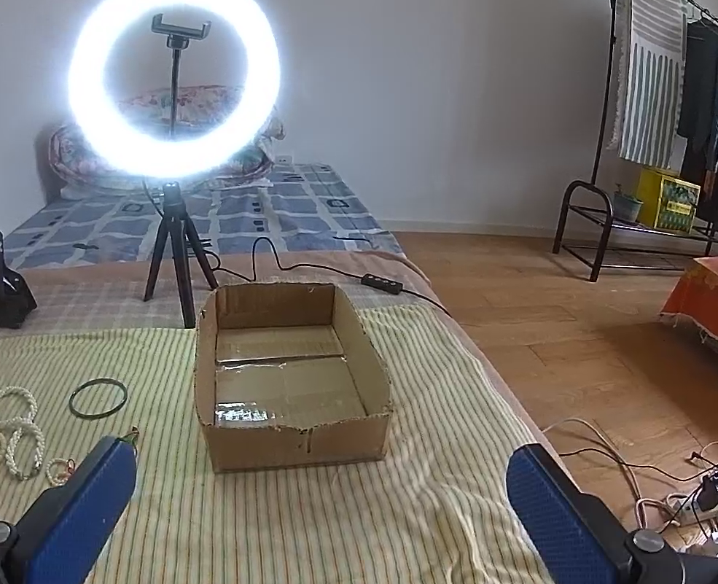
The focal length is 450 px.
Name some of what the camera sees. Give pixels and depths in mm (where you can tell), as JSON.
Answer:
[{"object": "bracelets", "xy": [14, 433]}, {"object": "box", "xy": [291, 378], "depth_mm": 491}, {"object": "tripod", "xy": [175, 94], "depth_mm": 488}]

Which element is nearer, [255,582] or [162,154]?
[255,582]

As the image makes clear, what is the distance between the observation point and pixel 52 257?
78.5 cm

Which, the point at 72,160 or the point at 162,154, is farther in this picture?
the point at 72,160

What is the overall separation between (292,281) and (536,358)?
31.45 inches

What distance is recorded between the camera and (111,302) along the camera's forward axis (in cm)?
62.0

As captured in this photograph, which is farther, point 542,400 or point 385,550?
point 542,400

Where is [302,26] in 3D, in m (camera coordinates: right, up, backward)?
(-0.205, 1.073, -1.573)

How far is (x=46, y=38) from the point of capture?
39.75 inches

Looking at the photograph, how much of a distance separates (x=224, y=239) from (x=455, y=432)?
679 mm

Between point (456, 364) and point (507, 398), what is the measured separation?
7.8cm

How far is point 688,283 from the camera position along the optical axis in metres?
1.317

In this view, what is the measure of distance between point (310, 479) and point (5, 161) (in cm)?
117.0

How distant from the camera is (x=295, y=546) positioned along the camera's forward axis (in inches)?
12.06

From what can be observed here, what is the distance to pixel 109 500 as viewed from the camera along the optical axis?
0.082 metres

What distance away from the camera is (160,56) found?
1.461 m

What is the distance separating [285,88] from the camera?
1687 millimetres

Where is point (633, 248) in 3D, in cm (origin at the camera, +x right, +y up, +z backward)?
(153.8, 25.5, -216.5)
